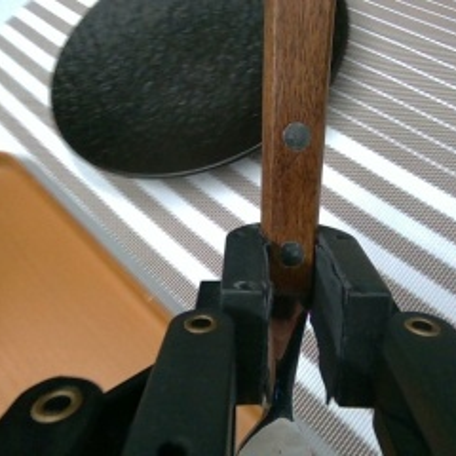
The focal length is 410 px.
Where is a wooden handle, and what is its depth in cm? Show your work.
Pixel: (299, 19)
Edge pixels: (263, 147), (322, 148)
Size in pixels = √((322 - 263)² + (148 - 147)²) = 59 px
Actual size ≈ 1.1 cm
Distance = focal length × actual size / size in pixels = 410 × 1.1 / 59 = 7.6 cm
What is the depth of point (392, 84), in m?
0.256
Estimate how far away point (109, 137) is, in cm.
26.7
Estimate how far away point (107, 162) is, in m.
0.252
